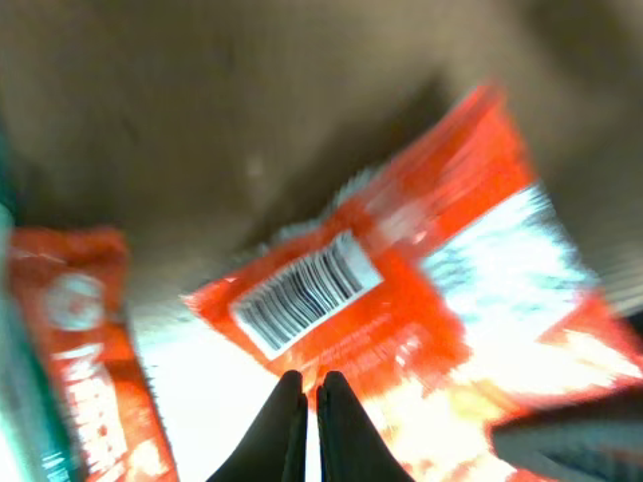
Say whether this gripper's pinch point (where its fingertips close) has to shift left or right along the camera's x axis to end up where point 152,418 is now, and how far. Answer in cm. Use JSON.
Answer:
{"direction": "left", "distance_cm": 4.9}

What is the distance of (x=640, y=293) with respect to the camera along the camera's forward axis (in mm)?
192

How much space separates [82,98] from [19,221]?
0.04m

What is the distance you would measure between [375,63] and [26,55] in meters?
0.10

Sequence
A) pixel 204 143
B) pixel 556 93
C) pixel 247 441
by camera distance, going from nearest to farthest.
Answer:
pixel 247 441
pixel 204 143
pixel 556 93

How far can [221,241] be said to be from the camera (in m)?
0.14

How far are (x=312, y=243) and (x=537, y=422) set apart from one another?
8.3 cm

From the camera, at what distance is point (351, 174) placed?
0.483 feet

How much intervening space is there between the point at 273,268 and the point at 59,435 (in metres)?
0.07

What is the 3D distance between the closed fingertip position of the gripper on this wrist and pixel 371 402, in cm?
4.4

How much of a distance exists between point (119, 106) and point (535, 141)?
0.477ft

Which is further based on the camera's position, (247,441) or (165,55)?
(165,55)

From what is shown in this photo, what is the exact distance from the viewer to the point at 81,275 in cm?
11.6

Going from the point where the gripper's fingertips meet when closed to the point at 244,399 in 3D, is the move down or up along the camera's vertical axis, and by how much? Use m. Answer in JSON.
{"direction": "down", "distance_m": 0.020}

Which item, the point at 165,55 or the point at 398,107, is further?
the point at 398,107

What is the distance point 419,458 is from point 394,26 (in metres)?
0.14

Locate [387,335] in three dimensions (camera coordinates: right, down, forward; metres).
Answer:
(0.019, 0.028, 0.128)

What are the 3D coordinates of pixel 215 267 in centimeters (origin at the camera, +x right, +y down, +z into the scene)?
(-3.4, 0.8, 13.9)

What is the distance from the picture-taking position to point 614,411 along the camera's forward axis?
0.12 metres

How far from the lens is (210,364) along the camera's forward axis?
142 millimetres

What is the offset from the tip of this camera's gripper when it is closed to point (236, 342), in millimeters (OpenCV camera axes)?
(-22, -3, 37)

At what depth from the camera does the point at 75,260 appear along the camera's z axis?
11.5cm

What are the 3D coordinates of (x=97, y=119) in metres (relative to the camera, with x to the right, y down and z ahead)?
(-0.065, -0.035, 0.123)

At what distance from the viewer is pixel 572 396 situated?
0.411ft

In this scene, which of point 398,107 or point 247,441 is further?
point 398,107

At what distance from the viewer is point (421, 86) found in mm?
150

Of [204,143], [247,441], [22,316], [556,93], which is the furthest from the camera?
[556,93]
